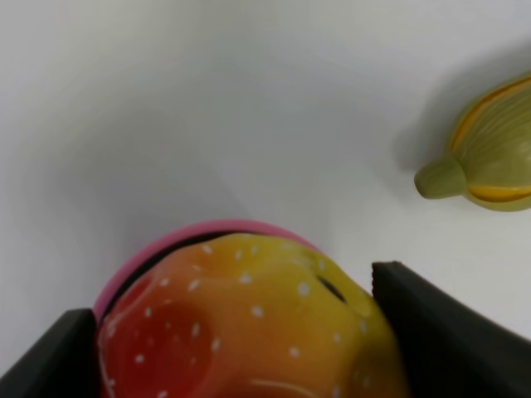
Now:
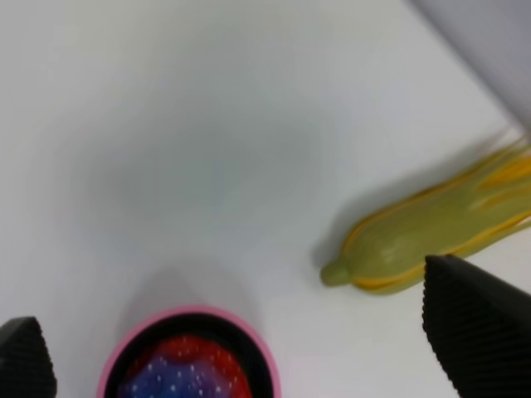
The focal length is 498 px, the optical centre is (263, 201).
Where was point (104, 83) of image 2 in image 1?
out of view
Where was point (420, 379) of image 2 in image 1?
out of view
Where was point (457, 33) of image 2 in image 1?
out of view
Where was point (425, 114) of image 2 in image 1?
out of view
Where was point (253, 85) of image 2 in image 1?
out of view
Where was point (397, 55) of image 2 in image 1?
out of view
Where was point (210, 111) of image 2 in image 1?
out of view
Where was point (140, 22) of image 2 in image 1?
out of view
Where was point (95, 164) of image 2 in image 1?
out of view
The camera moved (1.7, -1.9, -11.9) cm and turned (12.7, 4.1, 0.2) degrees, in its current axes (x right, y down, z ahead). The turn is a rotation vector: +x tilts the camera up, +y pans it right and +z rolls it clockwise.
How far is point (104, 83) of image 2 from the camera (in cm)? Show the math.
Match in image 1: out of view, so can't triangulate
Depth by eye ≈ 35.4 cm
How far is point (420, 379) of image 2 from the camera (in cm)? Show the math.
Match in image 1: out of view, so can't triangulate
Depth by eye ≈ 31.9 cm
